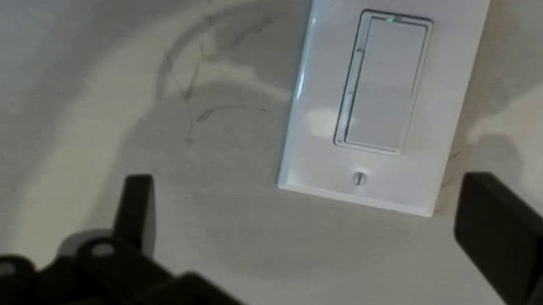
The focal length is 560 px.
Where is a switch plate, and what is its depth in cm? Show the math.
Position in the image: (380, 91)
Edge pixels: (301, 59), (465, 92)
Apparent size = sqrt((465 - 301)^2 + (92 - 59)^2) = 167 px
Real size: about 7.8 cm
Distance = focal length * real size / apparent size = 560 * 7.8 / 167 = 26.2 cm
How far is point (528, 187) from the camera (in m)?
0.278
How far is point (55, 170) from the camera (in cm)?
30.9
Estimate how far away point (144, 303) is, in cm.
9.2
